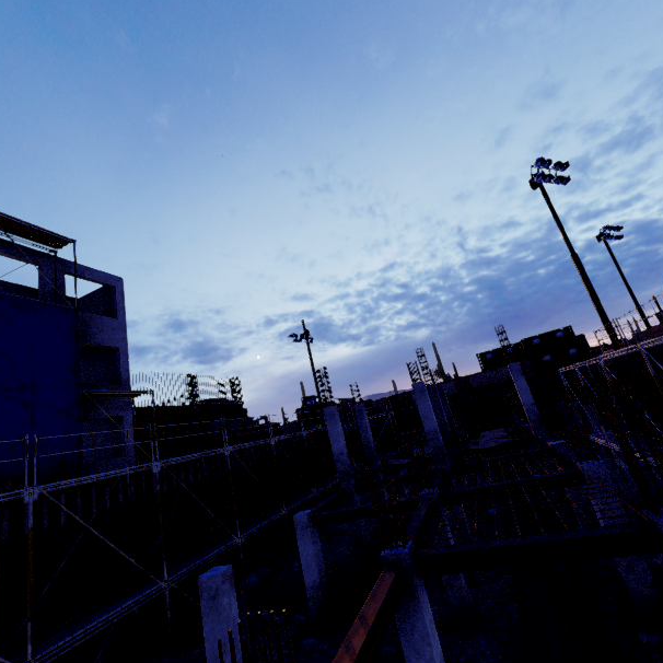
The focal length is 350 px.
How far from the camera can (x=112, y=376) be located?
21293 millimetres

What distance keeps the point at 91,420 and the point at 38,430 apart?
7.47m

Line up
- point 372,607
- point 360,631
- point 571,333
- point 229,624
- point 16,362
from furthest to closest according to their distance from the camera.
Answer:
point 571,333
point 16,362
point 229,624
point 372,607
point 360,631

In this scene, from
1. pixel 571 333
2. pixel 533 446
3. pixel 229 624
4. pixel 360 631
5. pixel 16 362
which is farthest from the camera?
pixel 571 333

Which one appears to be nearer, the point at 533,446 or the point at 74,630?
the point at 74,630

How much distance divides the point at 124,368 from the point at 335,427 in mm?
12861

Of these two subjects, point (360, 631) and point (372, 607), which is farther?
point (372, 607)

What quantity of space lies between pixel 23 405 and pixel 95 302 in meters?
10.5

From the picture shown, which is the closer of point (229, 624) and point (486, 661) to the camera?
point (229, 624)

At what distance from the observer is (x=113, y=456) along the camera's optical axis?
2016 centimetres

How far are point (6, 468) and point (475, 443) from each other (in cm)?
2232

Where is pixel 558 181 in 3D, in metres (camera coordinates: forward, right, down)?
(20.77, 13.74, -9.08)

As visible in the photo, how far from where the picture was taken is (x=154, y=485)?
14.7 meters

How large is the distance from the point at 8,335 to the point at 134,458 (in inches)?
349

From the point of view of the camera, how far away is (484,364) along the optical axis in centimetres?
5042

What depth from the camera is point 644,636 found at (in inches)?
352

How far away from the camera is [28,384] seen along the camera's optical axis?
577 inches

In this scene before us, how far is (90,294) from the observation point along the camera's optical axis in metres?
23.4

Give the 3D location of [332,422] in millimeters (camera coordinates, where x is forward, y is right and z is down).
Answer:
(18940, 65, 4924)

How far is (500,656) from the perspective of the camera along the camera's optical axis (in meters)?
9.65

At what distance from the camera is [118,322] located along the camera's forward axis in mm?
21393

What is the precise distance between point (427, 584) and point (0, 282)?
2683 centimetres

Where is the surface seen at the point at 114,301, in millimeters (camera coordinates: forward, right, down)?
(21772, -13334, -1851)
